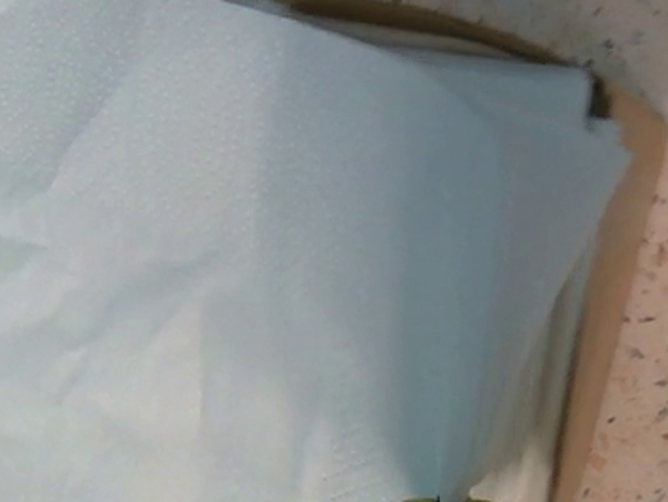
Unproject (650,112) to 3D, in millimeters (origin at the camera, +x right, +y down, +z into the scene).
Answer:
(62, -27, 138)

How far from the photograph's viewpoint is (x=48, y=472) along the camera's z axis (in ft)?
0.525

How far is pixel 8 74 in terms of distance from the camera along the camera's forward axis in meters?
0.152

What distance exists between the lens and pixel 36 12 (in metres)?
0.148

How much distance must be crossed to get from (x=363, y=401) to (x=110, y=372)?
5.9 cm

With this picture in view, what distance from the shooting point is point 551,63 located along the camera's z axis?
0.148 m

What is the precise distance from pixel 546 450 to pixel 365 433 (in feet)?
0.157

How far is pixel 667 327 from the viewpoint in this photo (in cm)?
14.1

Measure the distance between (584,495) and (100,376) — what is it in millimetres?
104

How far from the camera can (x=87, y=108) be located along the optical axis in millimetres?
147

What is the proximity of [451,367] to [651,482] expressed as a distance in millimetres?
65

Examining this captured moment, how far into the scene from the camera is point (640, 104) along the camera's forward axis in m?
0.139

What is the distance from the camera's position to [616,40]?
142mm

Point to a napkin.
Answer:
[176, 310]

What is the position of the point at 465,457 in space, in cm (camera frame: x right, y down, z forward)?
(2.0, 3.1, 10.9)
